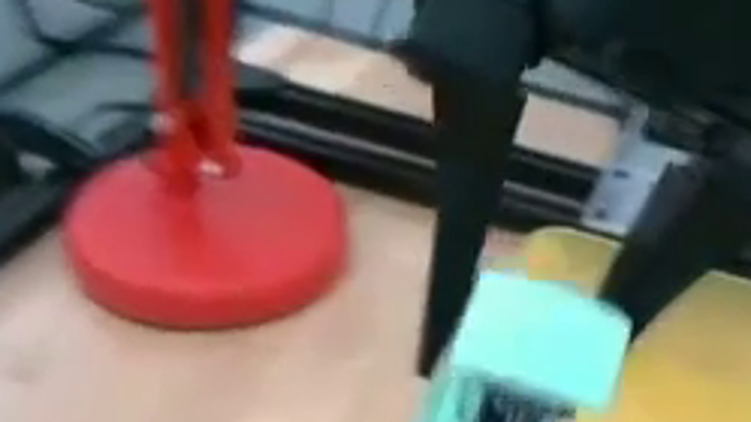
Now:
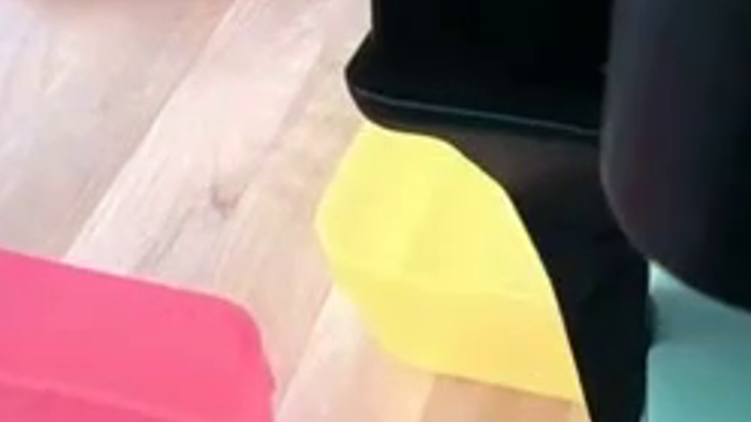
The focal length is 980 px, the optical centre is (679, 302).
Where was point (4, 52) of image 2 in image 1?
[83, 387]
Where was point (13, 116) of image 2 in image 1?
out of view
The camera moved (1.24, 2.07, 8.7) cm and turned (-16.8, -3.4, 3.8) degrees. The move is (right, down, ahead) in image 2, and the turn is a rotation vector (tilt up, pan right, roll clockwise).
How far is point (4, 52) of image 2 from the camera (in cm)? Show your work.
Match in image 1: (83, 387)
Lens distortion: too large to triangulate
Depth ≈ 39.1 cm
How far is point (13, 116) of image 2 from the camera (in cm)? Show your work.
Match in image 1: out of view, so can't triangulate
Depth ≈ 37.3 cm
